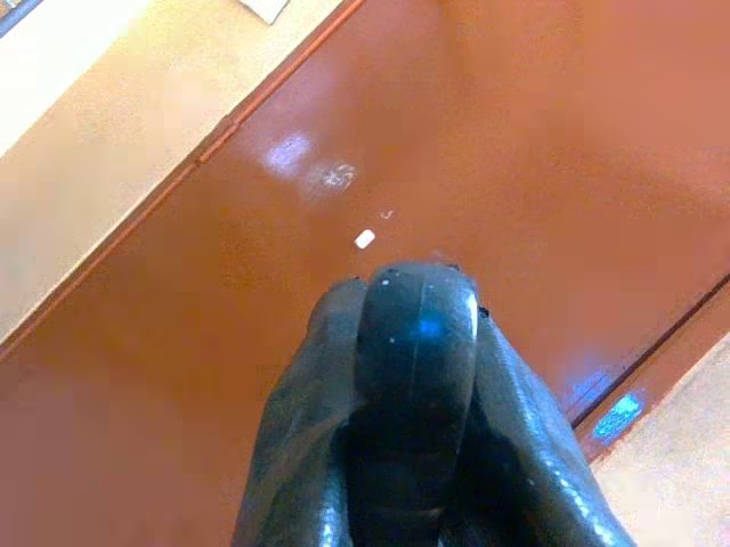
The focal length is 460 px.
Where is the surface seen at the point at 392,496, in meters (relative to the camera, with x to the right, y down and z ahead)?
(0.004, 0.031, 0.062)

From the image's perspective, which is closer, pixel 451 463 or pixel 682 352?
pixel 451 463

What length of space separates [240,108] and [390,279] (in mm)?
901

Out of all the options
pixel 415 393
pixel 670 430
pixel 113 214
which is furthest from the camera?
pixel 113 214

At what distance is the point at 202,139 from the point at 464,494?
920 millimetres

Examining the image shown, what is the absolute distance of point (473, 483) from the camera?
0.199 feet

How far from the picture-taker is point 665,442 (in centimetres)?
63.9

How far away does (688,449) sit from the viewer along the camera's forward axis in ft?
2.07

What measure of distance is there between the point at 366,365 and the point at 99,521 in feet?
3.27

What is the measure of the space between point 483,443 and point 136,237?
0.95 metres

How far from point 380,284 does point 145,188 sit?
936 mm

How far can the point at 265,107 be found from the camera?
0.88 m

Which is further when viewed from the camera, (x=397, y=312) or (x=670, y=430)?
(x=670, y=430)

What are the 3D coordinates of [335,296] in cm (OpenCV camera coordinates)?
(-0.5, 0.6, 8.3)

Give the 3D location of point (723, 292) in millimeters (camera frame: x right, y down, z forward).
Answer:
(522, 39, 670)

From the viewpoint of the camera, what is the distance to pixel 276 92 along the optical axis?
88.3 centimetres

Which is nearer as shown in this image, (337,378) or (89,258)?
(337,378)

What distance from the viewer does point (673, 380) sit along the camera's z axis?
65.6 cm

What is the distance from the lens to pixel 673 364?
0.66 m

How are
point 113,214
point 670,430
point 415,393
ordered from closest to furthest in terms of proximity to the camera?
1. point 415,393
2. point 670,430
3. point 113,214

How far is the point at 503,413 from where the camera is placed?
0.06 meters

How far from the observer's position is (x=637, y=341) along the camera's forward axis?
67.1 centimetres
